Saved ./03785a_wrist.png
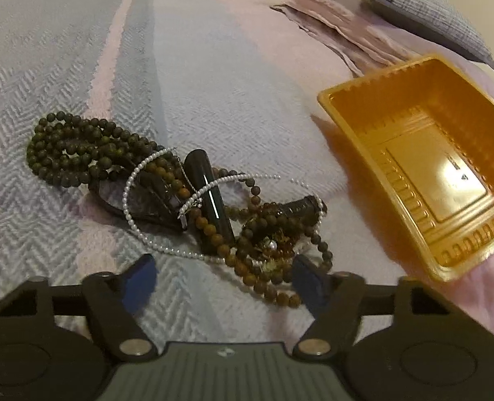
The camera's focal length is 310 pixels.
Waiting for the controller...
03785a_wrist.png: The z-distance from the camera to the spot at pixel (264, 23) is 69.5 centimeters.
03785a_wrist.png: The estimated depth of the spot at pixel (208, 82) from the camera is 36.5 centimeters.
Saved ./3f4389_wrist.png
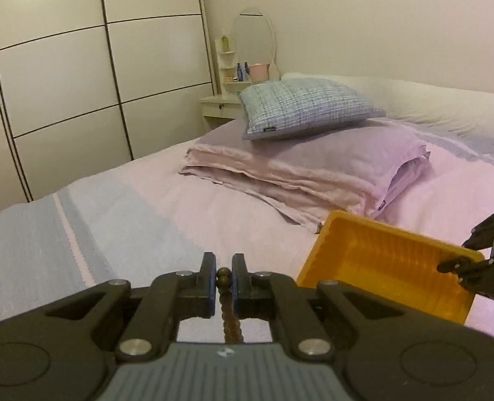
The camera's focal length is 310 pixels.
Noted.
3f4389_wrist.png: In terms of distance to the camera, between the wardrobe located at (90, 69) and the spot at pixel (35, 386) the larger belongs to the wardrobe located at (90, 69).
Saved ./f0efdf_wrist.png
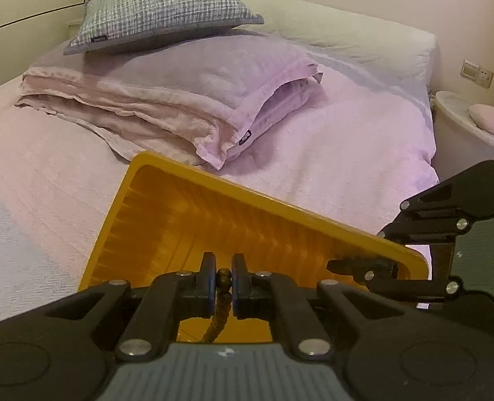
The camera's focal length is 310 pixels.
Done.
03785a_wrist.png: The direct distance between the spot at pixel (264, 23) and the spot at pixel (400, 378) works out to 81.4 centimeters.
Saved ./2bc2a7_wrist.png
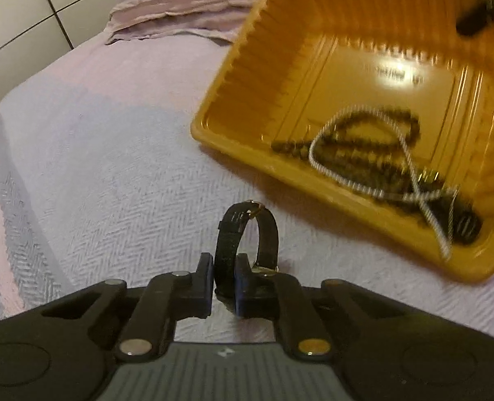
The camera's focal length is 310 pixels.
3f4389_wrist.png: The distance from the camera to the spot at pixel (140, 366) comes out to 5.4 centimeters.
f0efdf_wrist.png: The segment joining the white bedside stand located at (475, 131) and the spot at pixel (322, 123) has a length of 70.5 centimeters.
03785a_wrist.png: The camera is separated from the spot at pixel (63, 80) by 25.5 centimeters.
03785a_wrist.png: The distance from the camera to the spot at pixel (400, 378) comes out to 4.8 centimeters.
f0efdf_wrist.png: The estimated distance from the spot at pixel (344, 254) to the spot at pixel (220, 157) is 30.9 centimeters.
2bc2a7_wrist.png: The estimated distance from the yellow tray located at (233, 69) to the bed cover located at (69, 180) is 23.8 centimeters.
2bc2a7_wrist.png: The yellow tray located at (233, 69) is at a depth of 27.6 centimeters.
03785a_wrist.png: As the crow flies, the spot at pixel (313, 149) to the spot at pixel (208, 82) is 15.9 centimeters.
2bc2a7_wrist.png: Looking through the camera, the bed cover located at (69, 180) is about 33.0 centimeters away.
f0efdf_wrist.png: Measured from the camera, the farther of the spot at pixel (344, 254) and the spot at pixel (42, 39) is the spot at pixel (42, 39).
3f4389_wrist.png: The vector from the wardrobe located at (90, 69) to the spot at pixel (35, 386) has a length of 218.5 centimeters.
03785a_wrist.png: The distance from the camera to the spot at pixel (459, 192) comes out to 29.1 centimeters.
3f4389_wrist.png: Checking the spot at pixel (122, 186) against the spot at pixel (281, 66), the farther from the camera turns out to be the spot at pixel (281, 66).
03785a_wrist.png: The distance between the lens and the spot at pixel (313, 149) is 32.5 centimeters.
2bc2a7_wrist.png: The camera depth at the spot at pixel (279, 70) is 29.6 centimeters.
